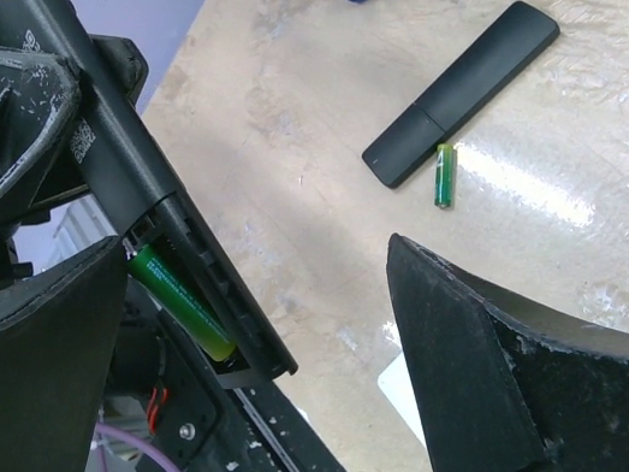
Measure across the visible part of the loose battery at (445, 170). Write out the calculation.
True size ≈ 4.4 cm
Edge pixels: (443, 207), (447, 144)
Size in pixels = √((447 - 443)² + (207 - 144)²) = 63 px
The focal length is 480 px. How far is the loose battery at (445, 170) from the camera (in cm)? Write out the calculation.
Distance = focal length · true size / size in pixels = 480 · 4.4 / 63 = 33.5 cm
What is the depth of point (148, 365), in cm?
42.7
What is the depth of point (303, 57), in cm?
44.9
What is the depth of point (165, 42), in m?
0.607
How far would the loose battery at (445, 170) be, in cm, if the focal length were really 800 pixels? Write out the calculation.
Distance = focal length · true size / size in pixels = 800 · 4.4 / 63 = 55.9 cm
